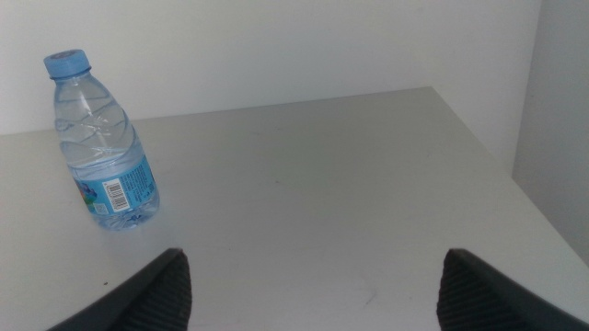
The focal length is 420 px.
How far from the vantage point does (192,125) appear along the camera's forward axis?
1.938ft

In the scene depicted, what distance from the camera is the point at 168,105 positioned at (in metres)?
0.622

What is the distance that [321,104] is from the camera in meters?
0.609

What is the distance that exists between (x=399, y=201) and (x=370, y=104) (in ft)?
0.759

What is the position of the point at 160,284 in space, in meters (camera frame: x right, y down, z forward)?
(-0.031, 0.027, 0.096)

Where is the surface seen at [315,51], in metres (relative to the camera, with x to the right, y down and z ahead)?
(0.029, -0.160, 0.587)

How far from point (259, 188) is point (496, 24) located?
40.8 centimetres

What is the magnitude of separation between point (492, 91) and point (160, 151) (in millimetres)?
489

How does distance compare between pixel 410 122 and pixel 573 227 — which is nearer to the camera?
pixel 410 122

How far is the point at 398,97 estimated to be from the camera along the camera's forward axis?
0.603 m

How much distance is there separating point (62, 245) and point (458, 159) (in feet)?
1.326

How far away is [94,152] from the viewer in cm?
35.7

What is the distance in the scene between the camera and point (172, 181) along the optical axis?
468mm

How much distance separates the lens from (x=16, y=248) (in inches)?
15.49

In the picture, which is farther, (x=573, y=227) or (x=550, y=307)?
(x=573, y=227)

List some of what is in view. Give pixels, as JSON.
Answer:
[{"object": "water bottle", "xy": [101, 147]}]

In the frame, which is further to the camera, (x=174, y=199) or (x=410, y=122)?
(x=410, y=122)

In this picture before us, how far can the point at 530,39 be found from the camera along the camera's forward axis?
0.590m
